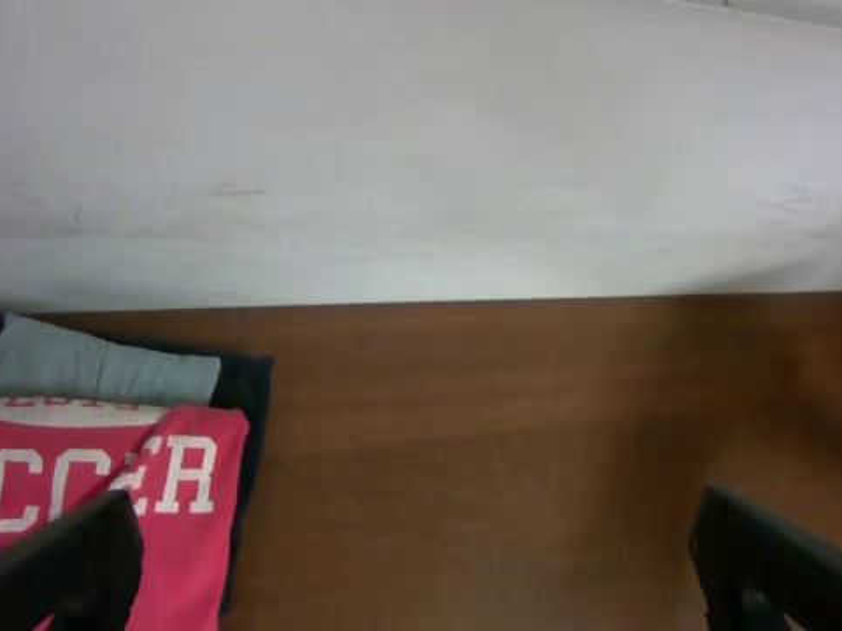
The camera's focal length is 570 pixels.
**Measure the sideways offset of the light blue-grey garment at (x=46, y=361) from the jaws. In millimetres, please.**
260 mm to the left

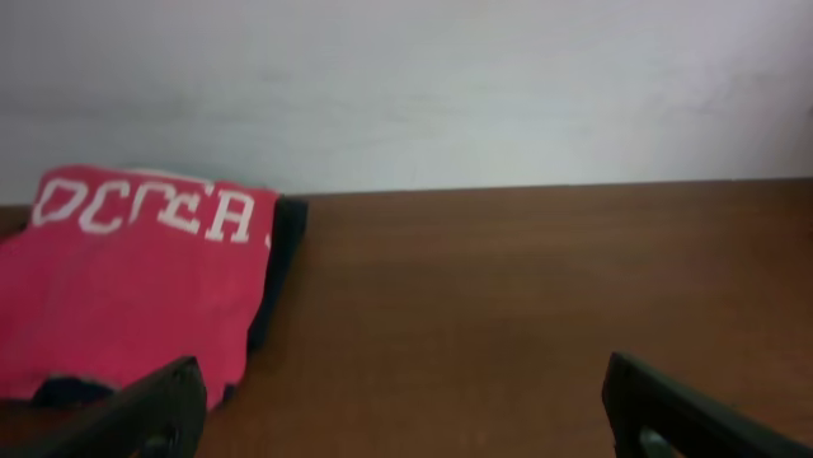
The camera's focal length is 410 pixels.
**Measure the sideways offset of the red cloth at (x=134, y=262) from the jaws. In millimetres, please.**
213 mm to the left

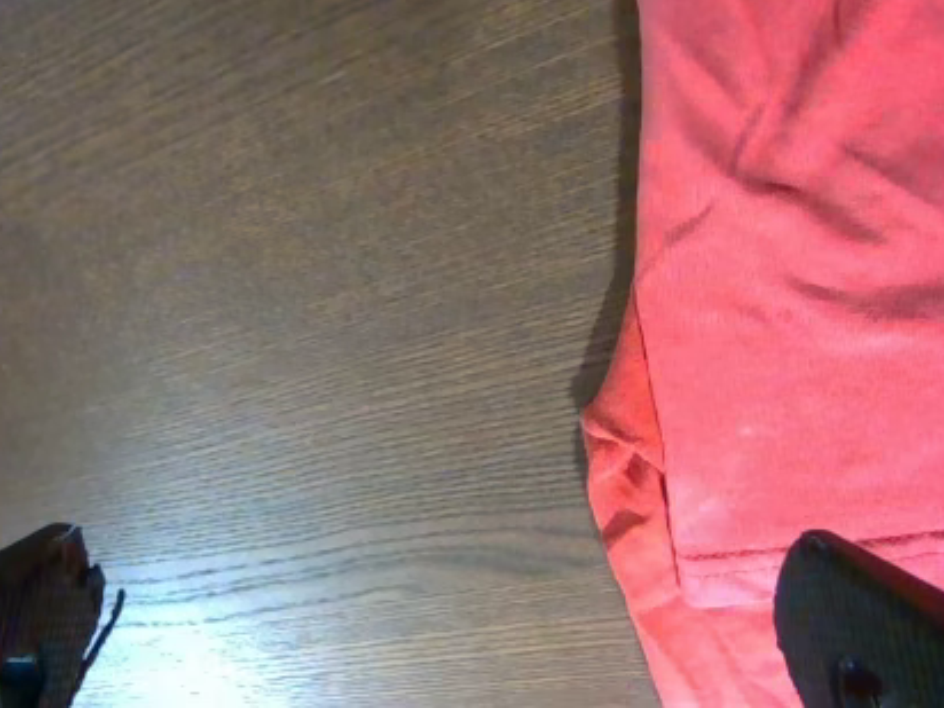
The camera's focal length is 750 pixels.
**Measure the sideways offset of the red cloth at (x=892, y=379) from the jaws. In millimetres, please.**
118 mm to the right

